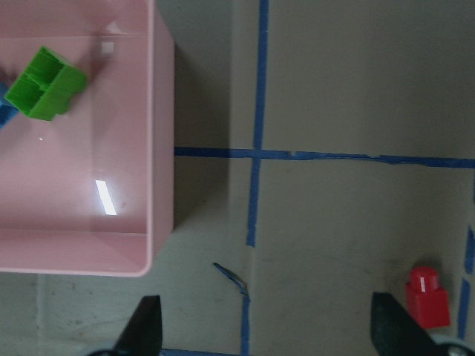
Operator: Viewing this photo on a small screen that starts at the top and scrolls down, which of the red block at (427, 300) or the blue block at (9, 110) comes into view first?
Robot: the blue block
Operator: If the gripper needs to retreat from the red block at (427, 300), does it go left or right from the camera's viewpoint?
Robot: left
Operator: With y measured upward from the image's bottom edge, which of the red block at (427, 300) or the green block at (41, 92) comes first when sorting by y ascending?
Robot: the red block
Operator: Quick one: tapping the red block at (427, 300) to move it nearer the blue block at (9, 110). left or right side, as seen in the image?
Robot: right
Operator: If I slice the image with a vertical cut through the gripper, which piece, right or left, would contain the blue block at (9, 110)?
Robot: left
